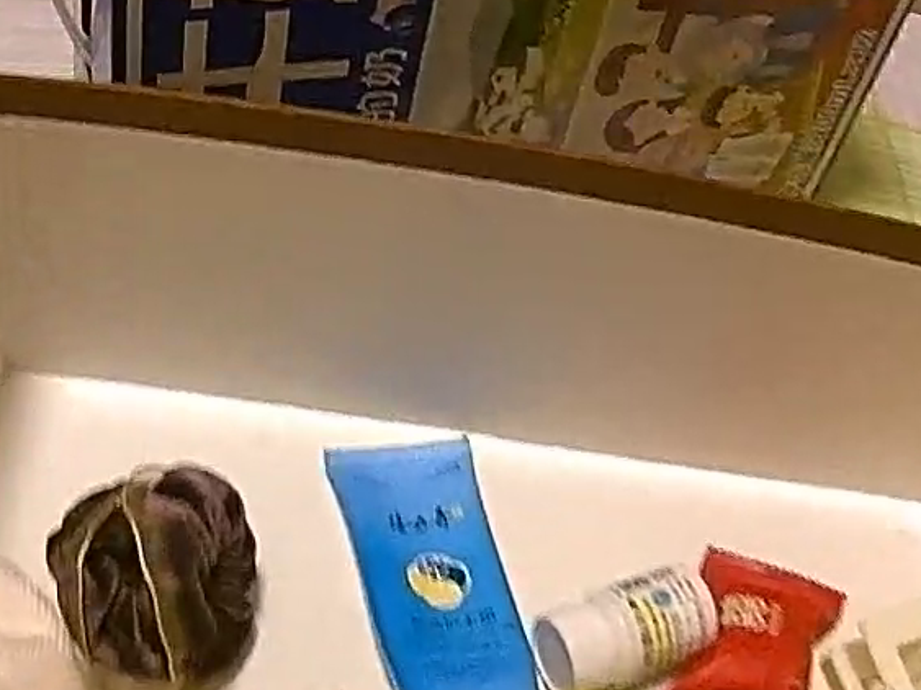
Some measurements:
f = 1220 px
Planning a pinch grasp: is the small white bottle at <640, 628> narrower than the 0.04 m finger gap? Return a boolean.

True

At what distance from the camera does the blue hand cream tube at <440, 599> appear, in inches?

13.2 in

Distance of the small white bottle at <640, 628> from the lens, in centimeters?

31.7 cm

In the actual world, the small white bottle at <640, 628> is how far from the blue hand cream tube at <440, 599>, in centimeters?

5.6 cm

